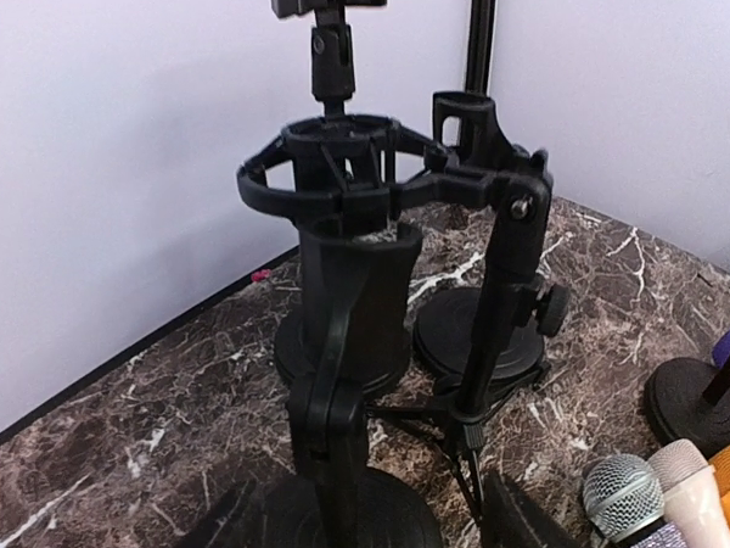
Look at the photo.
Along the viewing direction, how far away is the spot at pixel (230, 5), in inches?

11.4 in

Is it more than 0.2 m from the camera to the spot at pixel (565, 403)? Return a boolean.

True

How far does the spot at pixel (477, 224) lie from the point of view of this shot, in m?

0.497 m

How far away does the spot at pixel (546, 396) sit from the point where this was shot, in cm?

29.5 cm

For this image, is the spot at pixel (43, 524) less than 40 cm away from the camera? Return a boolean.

True

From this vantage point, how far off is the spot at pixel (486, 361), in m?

0.181 m

